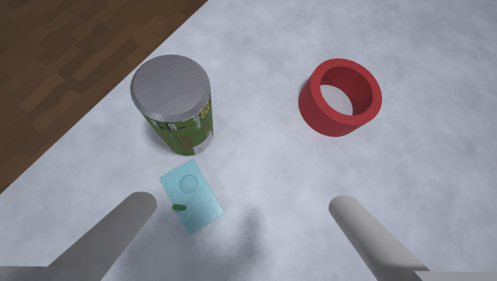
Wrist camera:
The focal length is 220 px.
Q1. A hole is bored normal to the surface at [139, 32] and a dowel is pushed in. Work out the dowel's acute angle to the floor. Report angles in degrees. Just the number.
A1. 90

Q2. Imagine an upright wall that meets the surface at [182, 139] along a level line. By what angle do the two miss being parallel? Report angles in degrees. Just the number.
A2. 0

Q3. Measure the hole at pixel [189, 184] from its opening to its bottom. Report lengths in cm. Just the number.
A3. 0.6

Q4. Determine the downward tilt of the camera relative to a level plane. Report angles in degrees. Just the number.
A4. 70

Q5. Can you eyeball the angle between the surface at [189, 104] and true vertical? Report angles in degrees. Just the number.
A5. 90

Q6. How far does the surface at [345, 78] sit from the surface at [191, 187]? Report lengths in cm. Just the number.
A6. 27.3

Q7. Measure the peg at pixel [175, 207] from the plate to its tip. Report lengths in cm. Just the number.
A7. 5.2

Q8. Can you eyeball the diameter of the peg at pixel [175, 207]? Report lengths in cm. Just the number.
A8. 0.6

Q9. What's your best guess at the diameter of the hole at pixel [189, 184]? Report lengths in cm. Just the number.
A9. 2.3

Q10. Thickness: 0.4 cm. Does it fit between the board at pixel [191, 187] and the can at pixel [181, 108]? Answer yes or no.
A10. yes

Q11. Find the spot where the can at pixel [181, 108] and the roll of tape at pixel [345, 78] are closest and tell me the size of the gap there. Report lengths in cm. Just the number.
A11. 13.4

